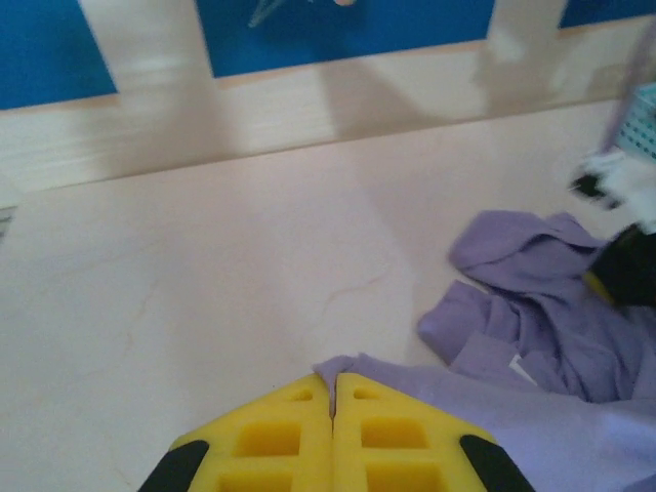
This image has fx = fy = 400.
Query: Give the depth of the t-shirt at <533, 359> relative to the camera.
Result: 0.358 meters.
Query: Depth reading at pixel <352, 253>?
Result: 0.494 meters.
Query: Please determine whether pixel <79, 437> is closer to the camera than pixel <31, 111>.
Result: Yes.
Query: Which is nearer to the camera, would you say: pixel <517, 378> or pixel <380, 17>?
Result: Pixel <517, 378>.
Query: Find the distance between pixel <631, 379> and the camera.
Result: 0.349 meters.
